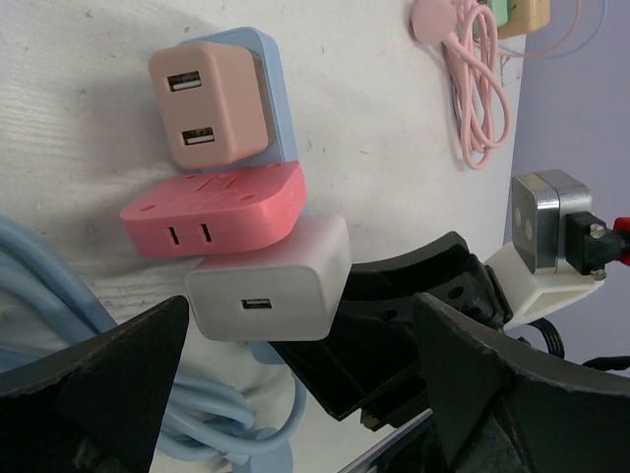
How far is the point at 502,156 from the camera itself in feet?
1.836

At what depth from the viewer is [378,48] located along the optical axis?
0.304 m

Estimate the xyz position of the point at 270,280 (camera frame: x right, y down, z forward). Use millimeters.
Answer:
(-18, 14, 134)

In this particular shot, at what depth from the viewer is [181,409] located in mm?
188

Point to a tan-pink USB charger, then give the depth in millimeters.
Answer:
(210,103), 128 millimeters

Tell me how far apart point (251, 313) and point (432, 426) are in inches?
14.94

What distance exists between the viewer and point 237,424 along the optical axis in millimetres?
210

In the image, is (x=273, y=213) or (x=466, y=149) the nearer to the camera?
(x=273, y=213)

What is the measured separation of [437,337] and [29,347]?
157 mm

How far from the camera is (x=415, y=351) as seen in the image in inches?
7.01

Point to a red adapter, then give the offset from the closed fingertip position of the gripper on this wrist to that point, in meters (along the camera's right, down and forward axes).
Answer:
[212,209], offset (-0.029, -0.035, -0.019)

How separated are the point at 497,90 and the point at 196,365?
0.393 m

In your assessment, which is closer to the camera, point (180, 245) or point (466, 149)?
point (180, 245)

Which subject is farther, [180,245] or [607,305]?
[607,305]

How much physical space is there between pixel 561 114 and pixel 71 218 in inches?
27.02

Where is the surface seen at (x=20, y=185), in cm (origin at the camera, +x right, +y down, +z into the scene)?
(-11.5, -2.1, 14.5)

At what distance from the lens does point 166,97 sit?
0.130 metres

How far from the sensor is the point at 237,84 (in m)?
0.137

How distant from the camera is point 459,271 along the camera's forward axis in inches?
8.21

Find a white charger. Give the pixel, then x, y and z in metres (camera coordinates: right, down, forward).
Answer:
[268,281], at (-0.019, 0.015, 0.135)
